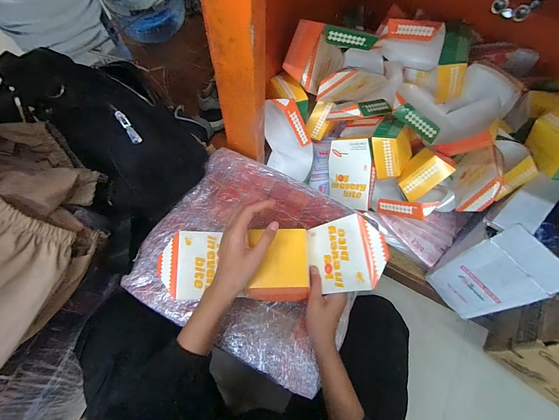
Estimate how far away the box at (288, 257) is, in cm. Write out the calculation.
Endpoints: (159, 275), (388, 250)
Actual size ≈ 35.8 cm
Apparent size = √((388 - 159)² + (275 - 250)²) = 230 px
Focal length ≈ 290 px
Distance from the camera = focal length × actual size / apparent size = 290 × 35.8 / 230 = 45.1 cm
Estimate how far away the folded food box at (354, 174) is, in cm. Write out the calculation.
Endpoints: (355, 138), (356, 210)
Actual size ≈ 16.5 cm
Apparent size = √((356 - 355)² + (210 - 138)²) = 72 px
Distance from the camera = focal length × actual size / apparent size = 290 × 16.5 / 72 = 66.5 cm
